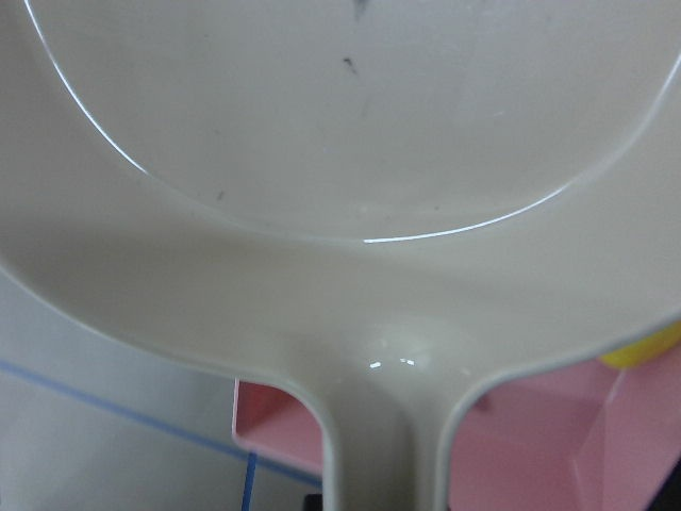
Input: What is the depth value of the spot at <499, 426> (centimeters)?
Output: The camera is 47.4 centimeters from the spot at <499, 426>.
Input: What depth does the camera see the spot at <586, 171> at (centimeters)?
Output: I'd estimate 15.8 centimeters.
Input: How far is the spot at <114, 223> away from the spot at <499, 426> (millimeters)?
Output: Best guess: 426 millimeters.
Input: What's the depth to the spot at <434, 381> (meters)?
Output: Estimated at 0.127 meters.
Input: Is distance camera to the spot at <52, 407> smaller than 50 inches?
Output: Yep.
